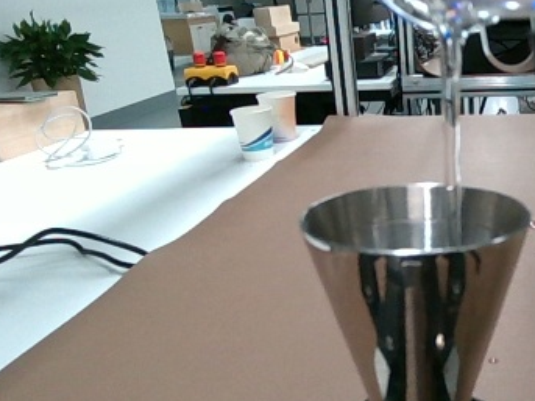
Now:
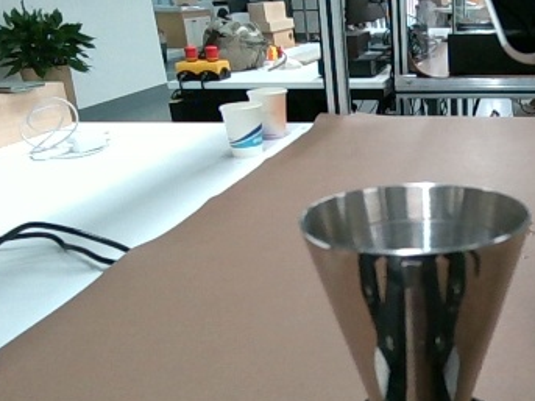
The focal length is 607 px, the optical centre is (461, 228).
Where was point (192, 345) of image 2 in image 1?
[213, 345]
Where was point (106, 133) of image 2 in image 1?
[119, 140]
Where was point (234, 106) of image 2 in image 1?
[244, 110]
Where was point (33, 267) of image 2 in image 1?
[54, 272]
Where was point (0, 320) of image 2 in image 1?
[25, 324]
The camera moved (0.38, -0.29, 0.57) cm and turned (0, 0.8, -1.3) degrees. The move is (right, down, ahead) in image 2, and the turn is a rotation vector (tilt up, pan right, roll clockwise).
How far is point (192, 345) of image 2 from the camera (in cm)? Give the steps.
Same point in image 1: (213, 345)
Lens distortion: small
Corrected for the turn = (213, 345) rotated by (0, -0.8, 1.3) degrees = (200, 340)
Parallax in x = 200 - 192 = 8 px, too small to triangulate
Estimated depth ~ 46.8 cm
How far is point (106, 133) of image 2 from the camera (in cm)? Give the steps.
Same point in image 1: (119, 140)
Lens distortion: small
Corrected for the turn = (119, 140) rotated by (0, -0.8, 1.3) degrees = (110, 131)
Parallax in x = 110 - 106 = 4 px, too small to triangulate
Estimated depth ~ 119.6 cm
